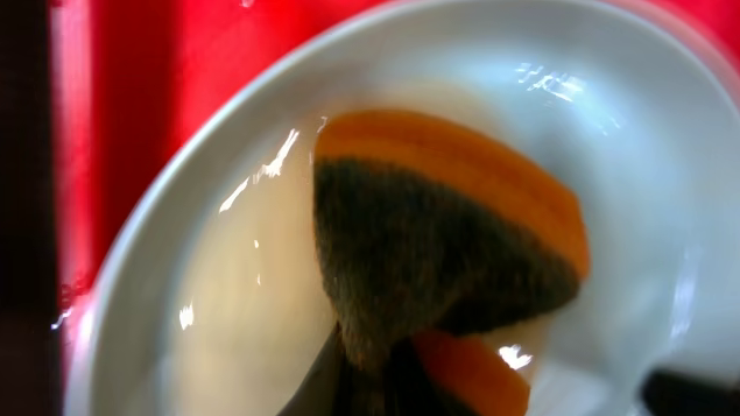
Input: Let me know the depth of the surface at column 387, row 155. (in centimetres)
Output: 10.1 centimetres
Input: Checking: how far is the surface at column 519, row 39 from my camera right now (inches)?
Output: 3.8 inches
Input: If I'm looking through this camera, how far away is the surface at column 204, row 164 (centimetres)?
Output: 9.2 centimetres
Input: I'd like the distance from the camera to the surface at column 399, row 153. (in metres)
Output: 0.101 metres
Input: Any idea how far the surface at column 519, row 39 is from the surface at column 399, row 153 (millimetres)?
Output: 42 millimetres
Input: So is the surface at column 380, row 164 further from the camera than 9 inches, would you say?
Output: No
